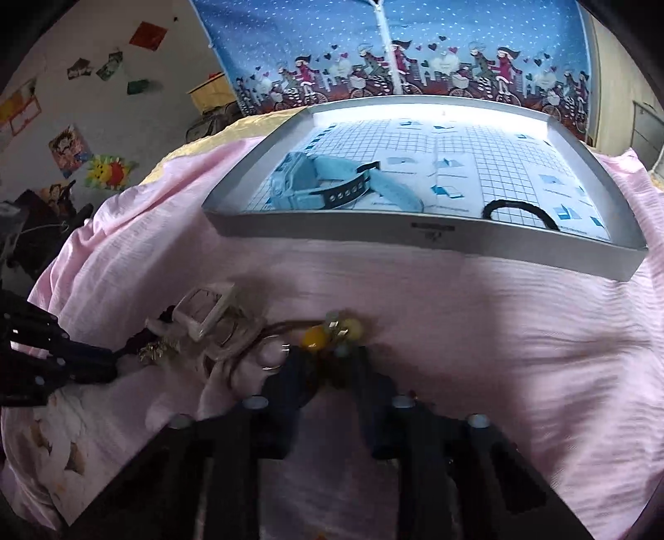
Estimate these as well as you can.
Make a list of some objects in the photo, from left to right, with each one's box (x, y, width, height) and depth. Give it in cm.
light blue watch: [270, 152, 154, 61]; 17.3 cm
black hair tie: [482, 199, 78, 32]; 14.5 cm

